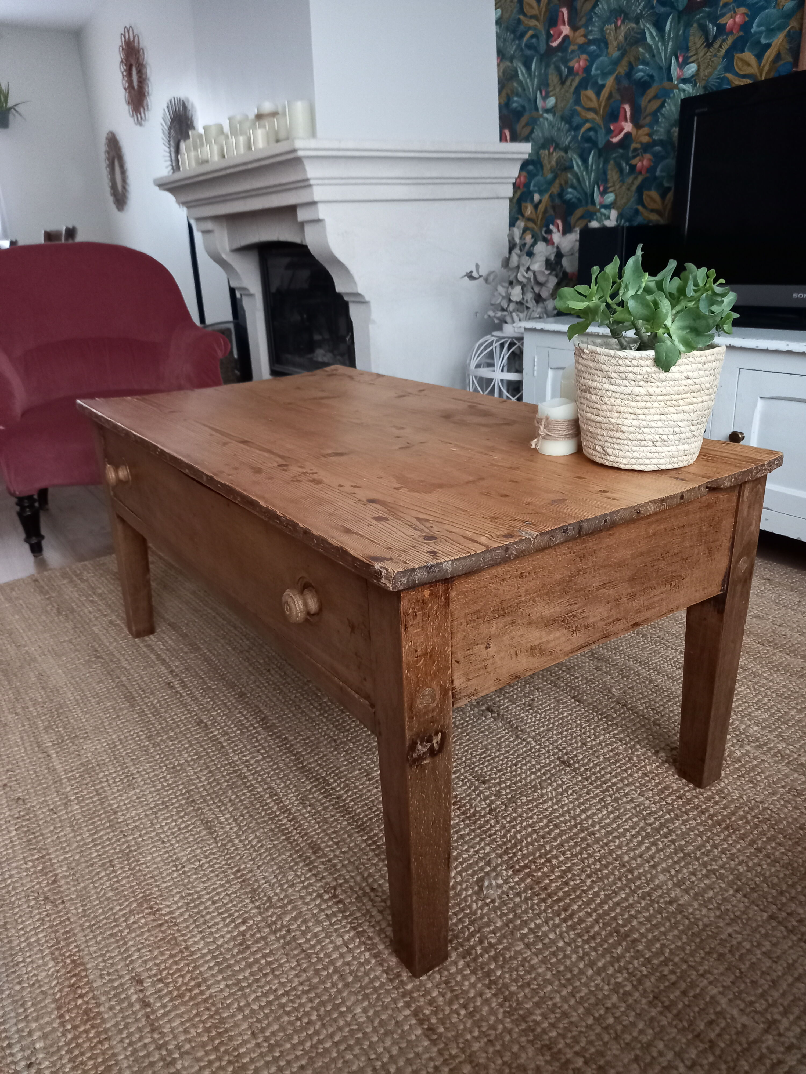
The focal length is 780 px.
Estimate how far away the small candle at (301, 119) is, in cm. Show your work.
Edges: (298, 100), (301, 138)
Actual size ≈ 13.0 cm
Size in the image = √((301 - 298)² + (138 - 100)²) = 38 px
Depth = focal length × actual size / size in the image = 780 × 13.0 / 38 = 266.8 cm
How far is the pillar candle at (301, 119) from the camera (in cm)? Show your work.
Edges: (299, 100), (301, 138)
Actual size ≈ 13.0 cm
Size in the image = √((301 - 299)² + (138 - 100)²) = 38 px
Depth = focal length × actual size / size in the image = 780 × 13.0 / 38 = 266.8 cm
